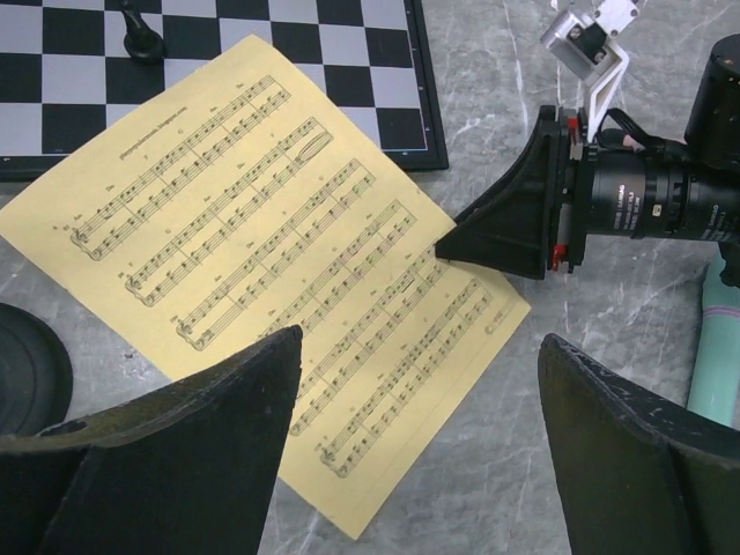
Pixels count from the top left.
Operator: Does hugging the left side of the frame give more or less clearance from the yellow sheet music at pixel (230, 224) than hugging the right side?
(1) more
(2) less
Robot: 2
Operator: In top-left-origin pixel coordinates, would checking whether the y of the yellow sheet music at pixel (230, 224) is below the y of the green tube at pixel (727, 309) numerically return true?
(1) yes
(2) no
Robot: 1
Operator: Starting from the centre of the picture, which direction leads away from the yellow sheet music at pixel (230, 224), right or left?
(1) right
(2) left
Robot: 1
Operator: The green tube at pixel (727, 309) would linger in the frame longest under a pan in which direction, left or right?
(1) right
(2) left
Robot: 1
